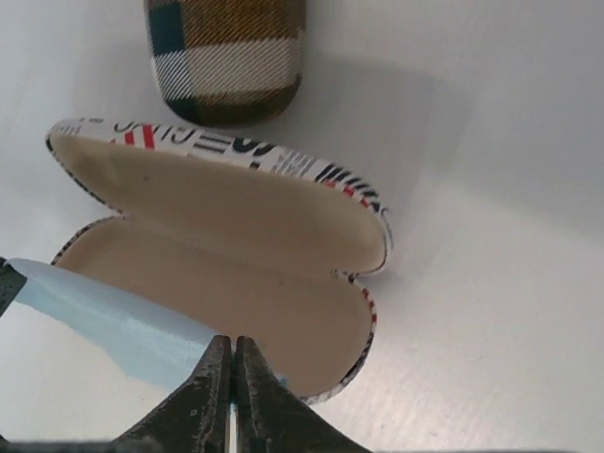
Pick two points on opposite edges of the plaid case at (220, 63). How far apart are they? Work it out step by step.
True span ≈ 5.9 cm
Edge pixels: (154, 63), (303, 63)
Span in pixels = 303 − 154 = 149 px
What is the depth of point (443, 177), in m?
0.187
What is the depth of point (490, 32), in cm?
16.9
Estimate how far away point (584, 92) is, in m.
0.159
